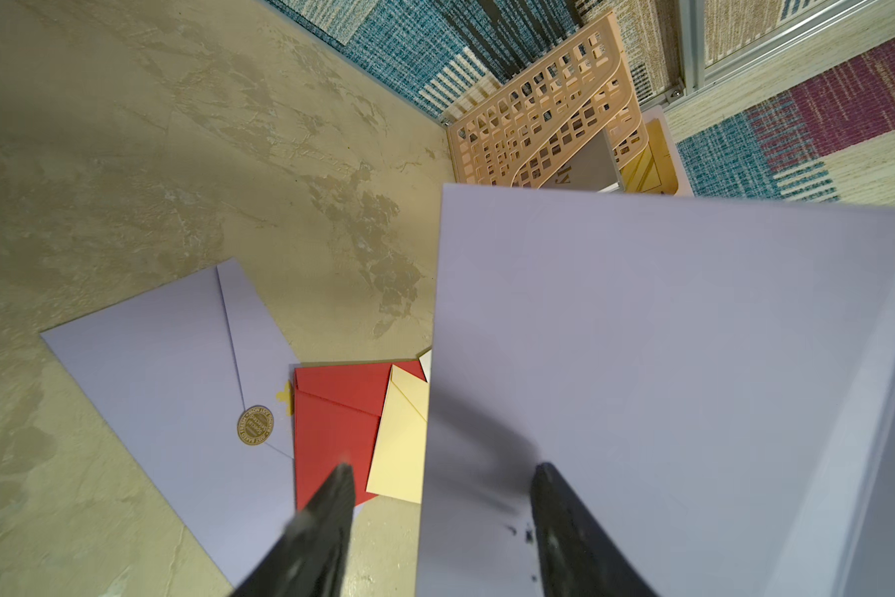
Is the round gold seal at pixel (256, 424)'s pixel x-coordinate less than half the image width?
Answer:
Yes.
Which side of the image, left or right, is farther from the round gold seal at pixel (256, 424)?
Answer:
Right.
